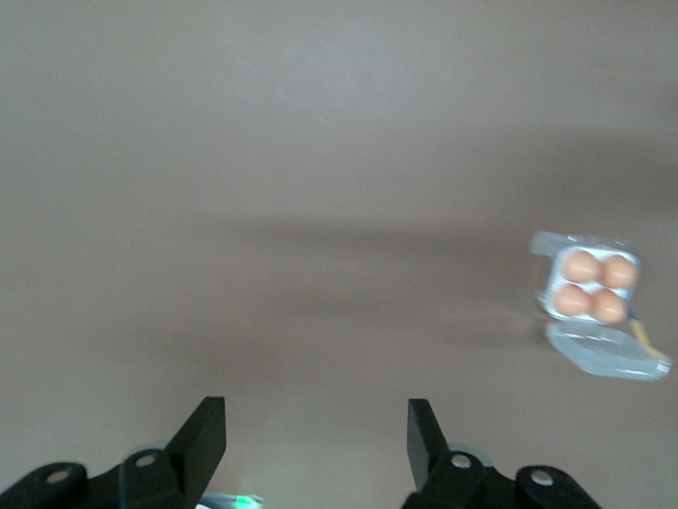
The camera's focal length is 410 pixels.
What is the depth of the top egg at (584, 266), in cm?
52.1
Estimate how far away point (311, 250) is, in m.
0.53
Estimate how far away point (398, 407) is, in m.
0.60
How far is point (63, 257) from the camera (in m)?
0.53
